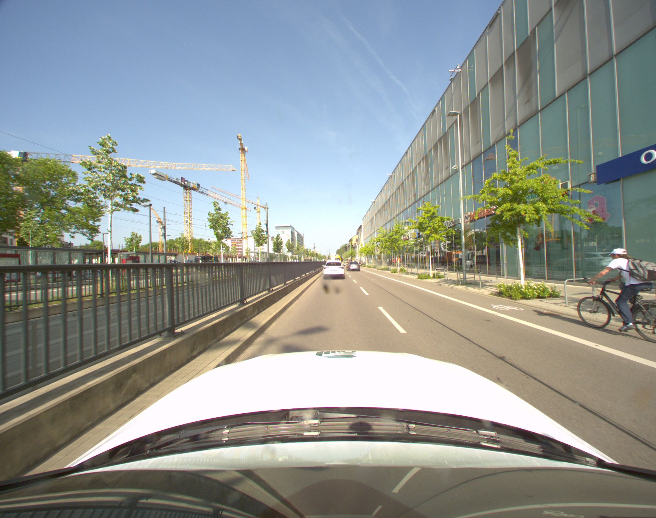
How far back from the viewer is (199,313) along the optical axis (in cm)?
409

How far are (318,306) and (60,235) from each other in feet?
150

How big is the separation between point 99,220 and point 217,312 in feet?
156

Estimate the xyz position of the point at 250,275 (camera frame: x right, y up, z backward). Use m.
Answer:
(-2.19, -0.47, -6.53)

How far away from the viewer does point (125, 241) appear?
2981cm

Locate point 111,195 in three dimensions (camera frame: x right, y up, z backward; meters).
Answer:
(-9.17, 2.53, -10.20)

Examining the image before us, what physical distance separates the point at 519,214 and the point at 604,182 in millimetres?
3757

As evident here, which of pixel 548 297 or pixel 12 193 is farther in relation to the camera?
pixel 12 193

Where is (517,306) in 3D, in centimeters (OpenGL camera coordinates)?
(603, -158, -801)

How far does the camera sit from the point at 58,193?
115ft

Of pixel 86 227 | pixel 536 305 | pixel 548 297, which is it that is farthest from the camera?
pixel 86 227

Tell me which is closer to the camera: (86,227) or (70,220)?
(70,220)

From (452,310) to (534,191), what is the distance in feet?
21.4

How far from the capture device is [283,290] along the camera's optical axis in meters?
9.53

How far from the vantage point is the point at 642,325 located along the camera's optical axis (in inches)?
185

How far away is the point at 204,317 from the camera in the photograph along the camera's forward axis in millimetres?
4540

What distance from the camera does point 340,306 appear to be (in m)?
8.26

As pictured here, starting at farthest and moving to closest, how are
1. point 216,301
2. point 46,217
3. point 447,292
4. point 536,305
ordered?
point 46,217 > point 447,292 > point 536,305 > point 216,301

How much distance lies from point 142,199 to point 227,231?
8.69 metres

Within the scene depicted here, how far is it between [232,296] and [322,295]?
601cm

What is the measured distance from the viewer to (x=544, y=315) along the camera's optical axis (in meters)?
6.70

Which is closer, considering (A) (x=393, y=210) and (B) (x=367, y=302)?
(B) (x=367, y=302)

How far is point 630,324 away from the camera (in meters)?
4.82
